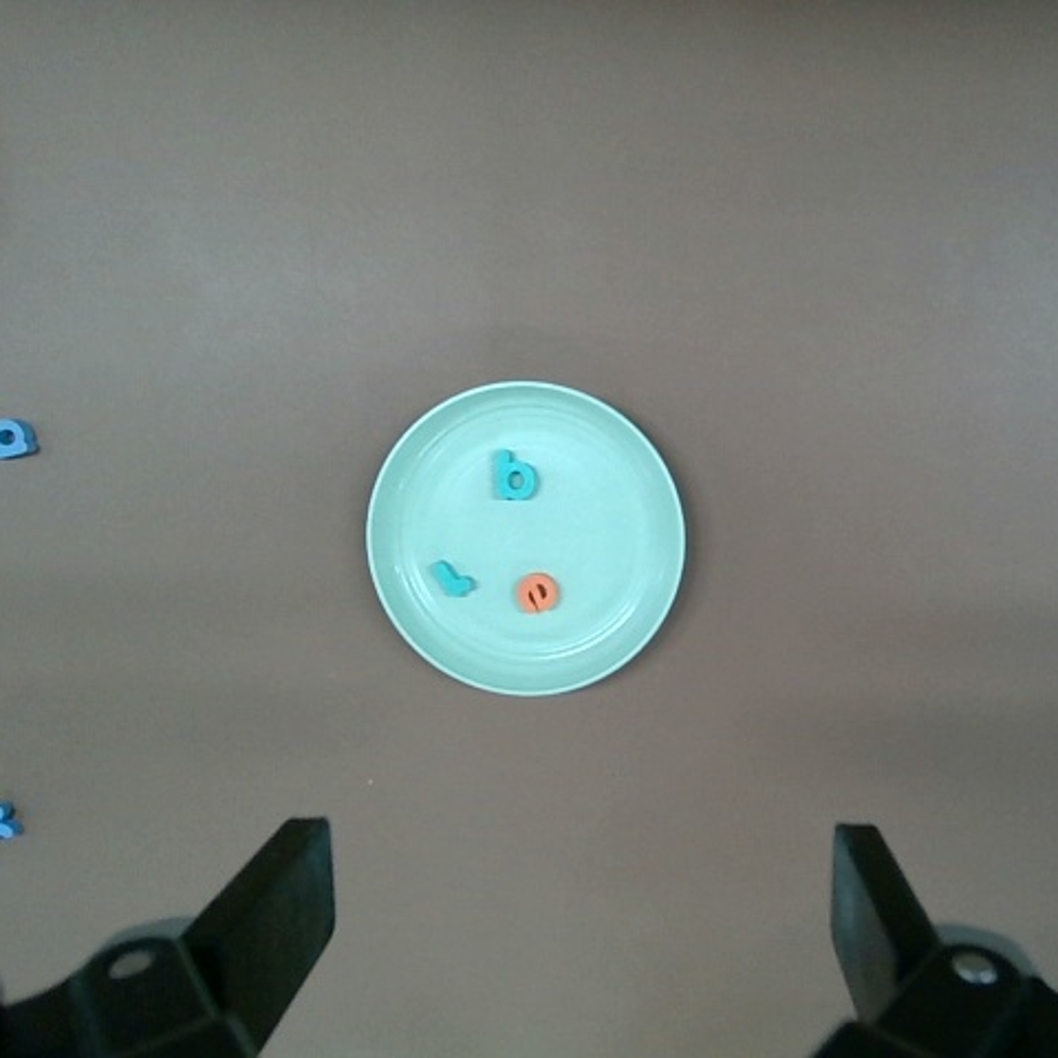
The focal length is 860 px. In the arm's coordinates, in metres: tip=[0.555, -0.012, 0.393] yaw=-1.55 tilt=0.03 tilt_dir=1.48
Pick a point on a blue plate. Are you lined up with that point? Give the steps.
Blue plate: pixel (521, 479)
Where the gripper would land: (642, 558)
Offset right in the image ≈ -0.076 m
Offset up in the image ≈ 0.051 m
Image right, in the arm's axes = (cos(yaw), sin(yaw)) = (cos(-1.55), sin(-1.55)) = (0.021, -1.000)
Image up, in the arm's axes = (-sin(yaw), cos(yaw)) = (1.000, 0.021)
Move = offset right × image right + offset up × image up = -0.076 × (0.021, -1.000) + 0.051 × (1.000, 0.021) = (0.049, 0.077) m
New position = tip + move = (0.555, -0.012) + (0.049, 0.077) = (0.604, 0.065) m
Length of the move = √(0.049² + 0.077²) = 0.091 m
Lined up (within 0.02 m)? 0.091 ≥ 0.02, so no
